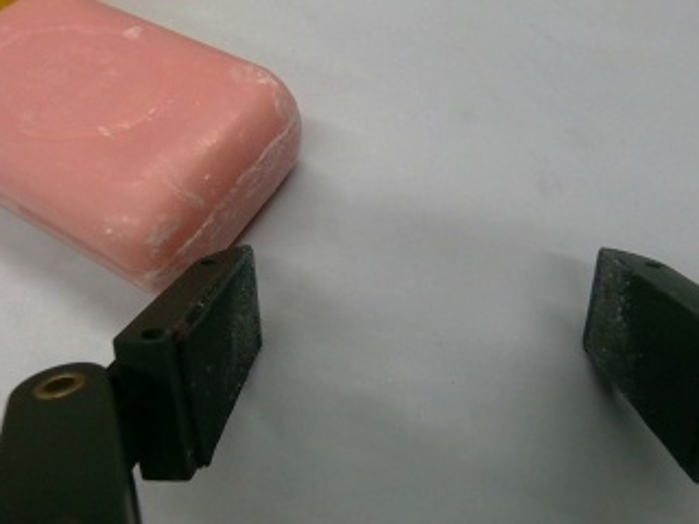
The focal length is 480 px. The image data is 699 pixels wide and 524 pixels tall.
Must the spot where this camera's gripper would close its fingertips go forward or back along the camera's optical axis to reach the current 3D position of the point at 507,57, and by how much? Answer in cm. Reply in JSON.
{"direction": "forward", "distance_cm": 3.2}

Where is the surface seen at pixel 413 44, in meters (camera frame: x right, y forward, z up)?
(0.021, 0.148, 0.068)

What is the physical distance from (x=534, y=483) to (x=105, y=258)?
9.5 cm

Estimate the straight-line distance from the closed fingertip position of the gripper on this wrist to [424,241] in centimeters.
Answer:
1.2

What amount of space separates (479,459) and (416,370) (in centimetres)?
2.2

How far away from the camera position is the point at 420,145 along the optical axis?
129 millimetres

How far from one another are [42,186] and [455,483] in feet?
0.327

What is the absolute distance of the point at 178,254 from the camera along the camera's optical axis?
0.096 meters

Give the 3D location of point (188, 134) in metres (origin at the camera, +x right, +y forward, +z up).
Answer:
(-0.032, 0.099, 0.026)

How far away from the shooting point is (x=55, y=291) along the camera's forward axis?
11.4 centimetres

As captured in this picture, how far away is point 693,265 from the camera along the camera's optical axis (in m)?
0.109

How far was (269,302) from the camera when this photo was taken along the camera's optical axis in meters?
0.110

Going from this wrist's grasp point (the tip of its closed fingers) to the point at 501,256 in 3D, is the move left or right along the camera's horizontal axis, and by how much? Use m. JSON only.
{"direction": "right", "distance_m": 0.020}

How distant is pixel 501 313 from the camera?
106 millimetres

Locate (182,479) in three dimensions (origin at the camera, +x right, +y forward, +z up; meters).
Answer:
(-0.022, 0.066, -0.030)

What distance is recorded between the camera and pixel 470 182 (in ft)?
0.403

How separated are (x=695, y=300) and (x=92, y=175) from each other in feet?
0.351

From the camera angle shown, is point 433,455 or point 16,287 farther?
point 16,287

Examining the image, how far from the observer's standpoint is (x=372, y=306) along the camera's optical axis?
10.8 centimetres

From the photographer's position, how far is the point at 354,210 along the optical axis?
0.120 meters

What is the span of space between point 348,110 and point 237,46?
0.145ft

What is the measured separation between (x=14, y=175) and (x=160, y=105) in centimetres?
3.2

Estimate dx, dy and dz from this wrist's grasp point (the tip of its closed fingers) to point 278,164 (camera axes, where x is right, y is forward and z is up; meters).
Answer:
(-0.034, 0.002, 0.029)
